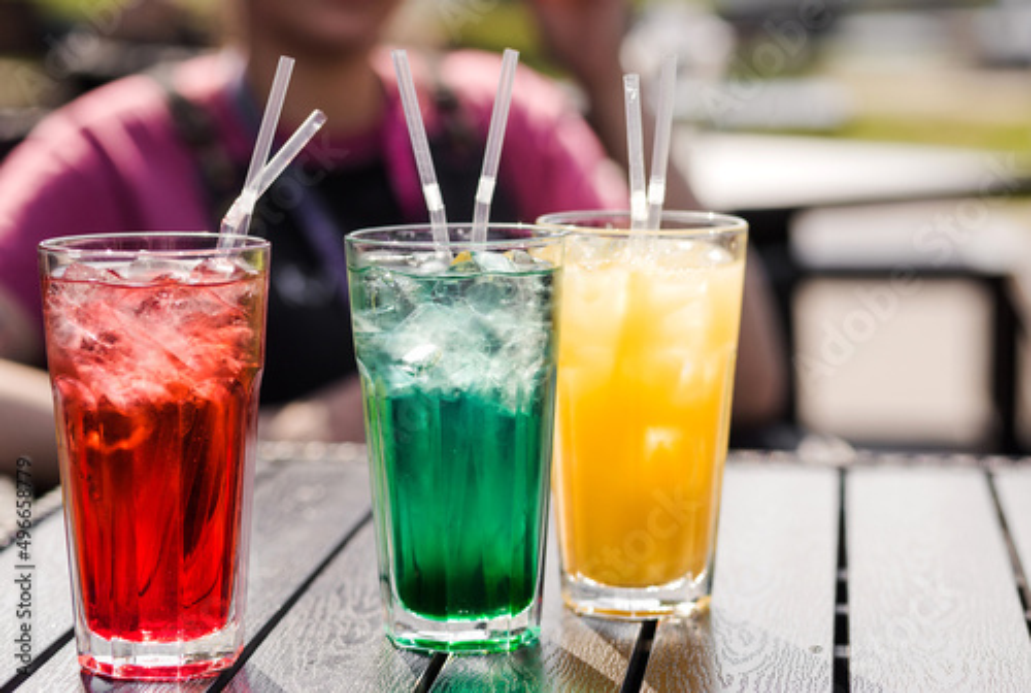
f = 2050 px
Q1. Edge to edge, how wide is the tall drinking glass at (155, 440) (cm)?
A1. 6.6 centimeters

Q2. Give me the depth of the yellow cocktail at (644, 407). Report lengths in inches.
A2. 30.4 inches

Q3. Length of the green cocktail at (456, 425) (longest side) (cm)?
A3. 15.1 centimeters

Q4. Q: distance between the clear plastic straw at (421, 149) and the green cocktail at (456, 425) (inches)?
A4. 4.0 inches

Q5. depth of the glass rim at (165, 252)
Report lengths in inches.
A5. 28.0 inches

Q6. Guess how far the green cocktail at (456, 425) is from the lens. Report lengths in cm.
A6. 73.4 centimeters

